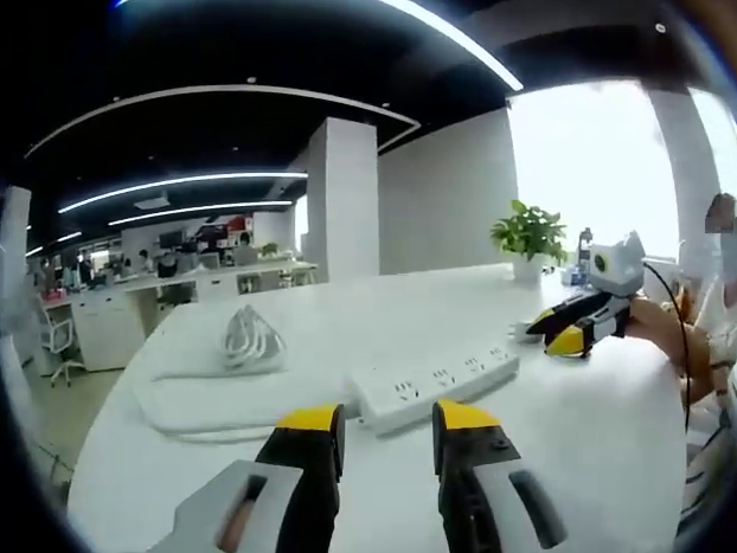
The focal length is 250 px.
1. Estimate how far from the lens point [428, 127] is. In centimeters, please. Tell me briefly.
Roughly 286.9 cm.
2. Could you estimate how far point [514, 297] is from the camera in centimeters? Answer in a sentence.
I'd say 66.3 cm.
3. Judging from the image, how far is point [492, 449] from point [430, 82] in centimeters? Tell me briefly.
305.3 cm or so.
4. Point [482, 120] — depth in centimeters? Answer in a sentence.
It's 225.8 cm away.
5. how far past point [492, 449] is point [430, 82], depth-wise
In centimeters, please. Tell me briefly.
About 202.1 cm.
6. Are the camera and point [283, 352] separated by more than 30 cm? (Y/N)
Y
